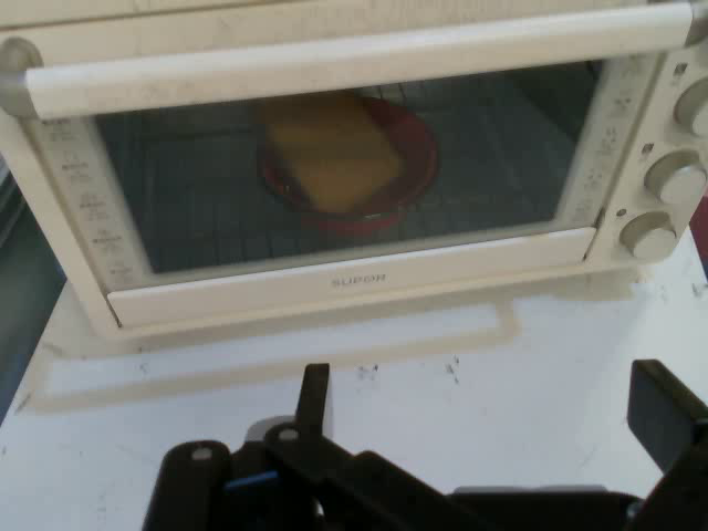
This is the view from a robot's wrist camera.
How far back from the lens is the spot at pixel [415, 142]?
0.449 meters.

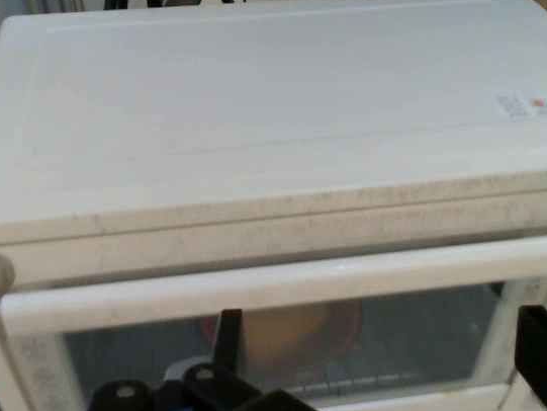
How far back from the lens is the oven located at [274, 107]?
0.451 meters.

